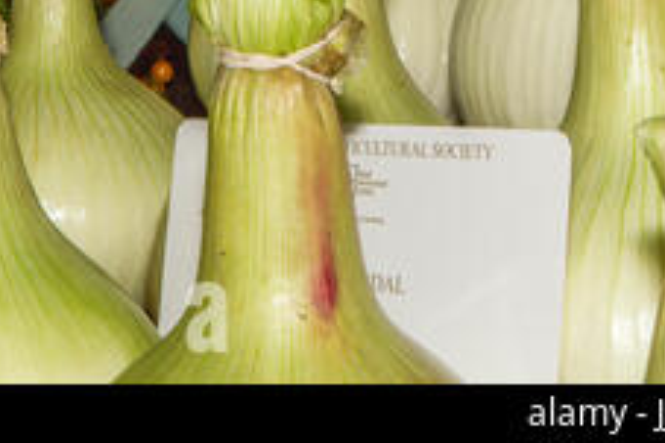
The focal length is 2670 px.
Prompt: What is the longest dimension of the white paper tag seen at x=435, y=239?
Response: 0.20 m

